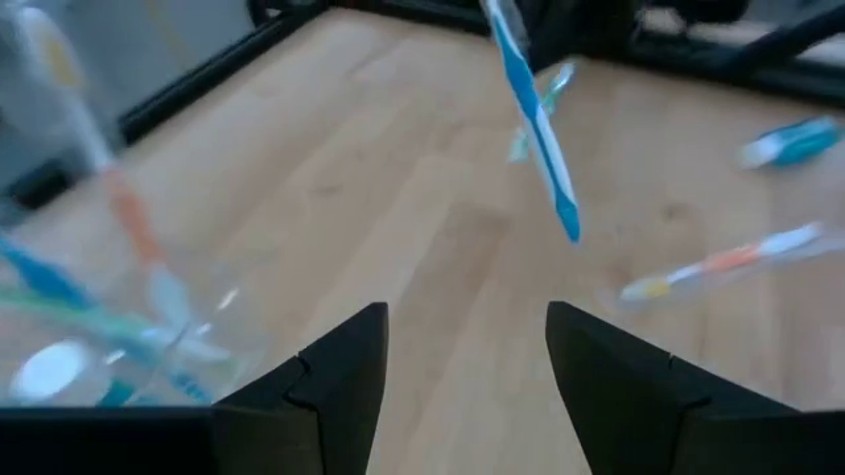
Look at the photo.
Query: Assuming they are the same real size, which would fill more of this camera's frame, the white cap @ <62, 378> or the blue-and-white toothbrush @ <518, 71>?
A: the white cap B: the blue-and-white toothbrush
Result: A
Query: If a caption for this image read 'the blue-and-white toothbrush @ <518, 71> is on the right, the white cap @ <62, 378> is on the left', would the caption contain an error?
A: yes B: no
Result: B
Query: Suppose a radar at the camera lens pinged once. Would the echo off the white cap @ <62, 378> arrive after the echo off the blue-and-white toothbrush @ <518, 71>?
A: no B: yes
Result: A
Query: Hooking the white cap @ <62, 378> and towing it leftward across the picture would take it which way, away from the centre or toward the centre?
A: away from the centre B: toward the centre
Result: A
